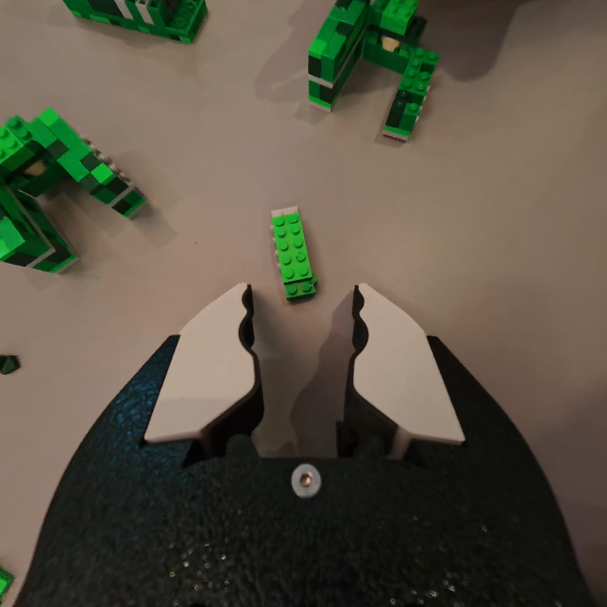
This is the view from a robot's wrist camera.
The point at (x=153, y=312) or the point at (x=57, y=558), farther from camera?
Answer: point at (x=153, y=312)
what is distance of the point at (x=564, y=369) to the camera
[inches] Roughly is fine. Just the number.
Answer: 5
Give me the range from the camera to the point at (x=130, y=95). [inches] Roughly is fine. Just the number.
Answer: 7
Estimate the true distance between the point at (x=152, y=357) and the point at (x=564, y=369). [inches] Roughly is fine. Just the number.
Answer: 8
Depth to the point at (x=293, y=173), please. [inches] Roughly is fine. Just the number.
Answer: 6
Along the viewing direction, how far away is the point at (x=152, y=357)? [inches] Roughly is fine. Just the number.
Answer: 3
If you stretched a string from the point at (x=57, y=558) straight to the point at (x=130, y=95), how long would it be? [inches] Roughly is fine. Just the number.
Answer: 10
